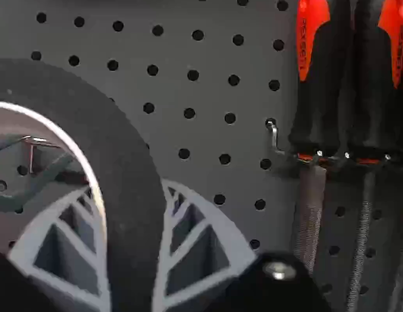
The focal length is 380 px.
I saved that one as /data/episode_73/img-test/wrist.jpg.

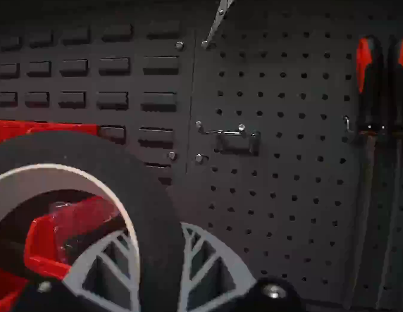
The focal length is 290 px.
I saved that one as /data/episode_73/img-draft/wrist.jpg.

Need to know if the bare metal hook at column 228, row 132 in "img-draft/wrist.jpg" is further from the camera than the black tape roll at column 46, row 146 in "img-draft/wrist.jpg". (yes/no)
Yes
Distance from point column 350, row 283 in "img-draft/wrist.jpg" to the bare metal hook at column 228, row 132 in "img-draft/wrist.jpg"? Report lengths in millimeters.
241
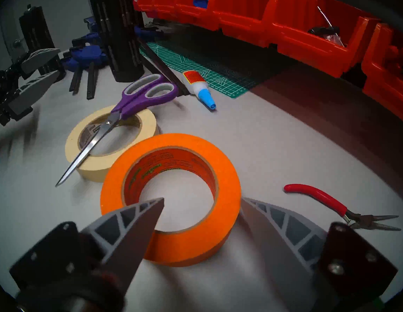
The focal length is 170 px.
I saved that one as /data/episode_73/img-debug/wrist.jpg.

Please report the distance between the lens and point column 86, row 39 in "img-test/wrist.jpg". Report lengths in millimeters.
226
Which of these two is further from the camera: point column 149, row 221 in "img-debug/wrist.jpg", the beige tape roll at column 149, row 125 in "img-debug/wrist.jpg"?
beige tape roll at column 149, row 125 in "img-debug/wrist.jpg"
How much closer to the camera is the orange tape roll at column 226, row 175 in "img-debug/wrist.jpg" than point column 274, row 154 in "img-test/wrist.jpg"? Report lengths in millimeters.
109
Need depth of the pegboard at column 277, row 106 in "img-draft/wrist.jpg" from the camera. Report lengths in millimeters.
369
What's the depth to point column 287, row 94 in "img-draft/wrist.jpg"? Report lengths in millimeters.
366
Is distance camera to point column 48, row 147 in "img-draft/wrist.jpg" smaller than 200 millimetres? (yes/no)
Yes
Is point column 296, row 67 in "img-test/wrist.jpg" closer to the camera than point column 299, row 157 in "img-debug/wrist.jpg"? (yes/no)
No
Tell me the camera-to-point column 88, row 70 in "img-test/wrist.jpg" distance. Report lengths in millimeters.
229
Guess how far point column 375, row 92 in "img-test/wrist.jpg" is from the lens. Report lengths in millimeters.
220
